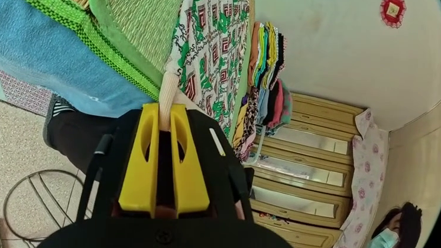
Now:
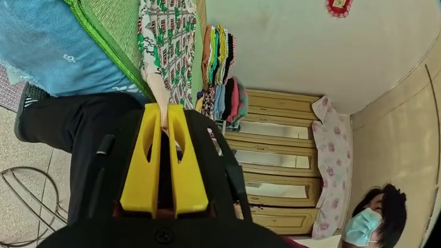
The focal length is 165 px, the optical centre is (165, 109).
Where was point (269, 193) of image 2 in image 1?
[297, 208]
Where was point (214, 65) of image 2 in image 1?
[262, 68]
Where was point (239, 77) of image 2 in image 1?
[284, 80]
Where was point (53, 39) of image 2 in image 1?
[62, 80]
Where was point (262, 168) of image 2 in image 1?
[295, 180]
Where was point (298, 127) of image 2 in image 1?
[338, 140]
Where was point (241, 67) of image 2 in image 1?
[289, 70]
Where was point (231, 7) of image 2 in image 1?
[282, 4]
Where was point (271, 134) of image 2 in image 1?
[309, 145]
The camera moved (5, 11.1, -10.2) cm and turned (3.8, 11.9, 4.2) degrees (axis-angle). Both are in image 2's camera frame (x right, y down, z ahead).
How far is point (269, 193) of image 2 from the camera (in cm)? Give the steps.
Match in image 1: (297, 208)
Lens distortion: too large to triangulate
Estimated depth ≈ 192.7 cm
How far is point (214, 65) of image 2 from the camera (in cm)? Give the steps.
Match in image 1: (262, 68)
Lens distortion: too large to triangulate
Estimated depth ≈ 142.8 cm
